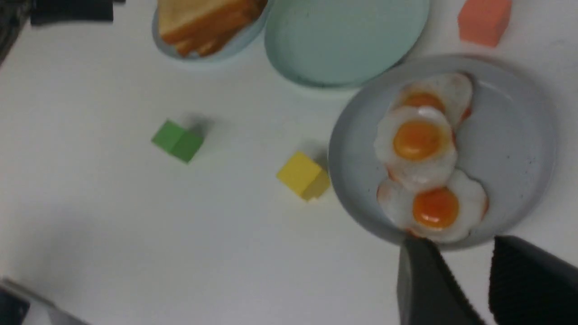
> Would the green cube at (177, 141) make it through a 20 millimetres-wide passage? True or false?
False.
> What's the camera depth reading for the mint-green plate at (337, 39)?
457 millimetres.
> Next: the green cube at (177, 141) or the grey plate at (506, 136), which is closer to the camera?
The grey plate.
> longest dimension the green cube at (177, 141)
47 millimetres.
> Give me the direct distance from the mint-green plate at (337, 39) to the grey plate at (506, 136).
207 millimetres.
